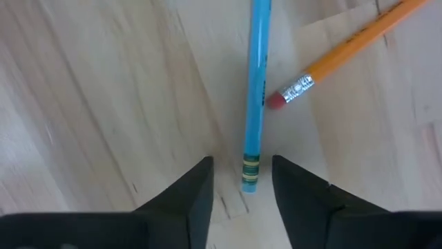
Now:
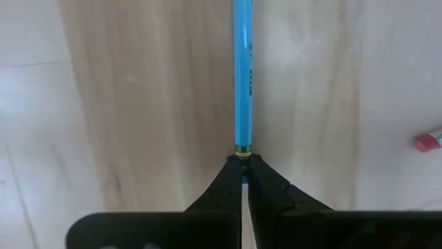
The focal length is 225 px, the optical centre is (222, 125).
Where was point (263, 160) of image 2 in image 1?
on the gripper
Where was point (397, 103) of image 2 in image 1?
[196, 73]
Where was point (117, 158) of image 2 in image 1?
out of view
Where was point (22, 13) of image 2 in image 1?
out of view
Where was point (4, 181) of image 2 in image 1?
out of view
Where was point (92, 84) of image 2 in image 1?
out of view
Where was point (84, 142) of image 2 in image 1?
out of view
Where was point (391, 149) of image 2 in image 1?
[211, 117]
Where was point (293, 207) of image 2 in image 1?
on the gripper
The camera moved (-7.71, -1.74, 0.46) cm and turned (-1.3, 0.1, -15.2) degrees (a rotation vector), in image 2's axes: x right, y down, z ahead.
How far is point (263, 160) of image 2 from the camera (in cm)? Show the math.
Match in image 1: it moves with the camera, so can't triangulate
Depth by eye ≈ 9.8 cm
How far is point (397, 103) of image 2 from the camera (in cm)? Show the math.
Match in image 1: (196, 73)
Lens distortion: small
Corrected for the turn = (196, 73) rotated by (1.3, -0.1, 15.2) degrees = (211, 63)
Parallax in x = 211 − 397 = -186 px
Pixels from centre = 211 − 222 = -11 px
Depth = (focal length × move right − pixels from centre × move ahead) / parallax = (225 × (-7.71) − (-11) × 0.46) / (-186) = (-1734.75 − (-5.06)) / (-186) = -1729.69 / (-186) = 9.3 cm
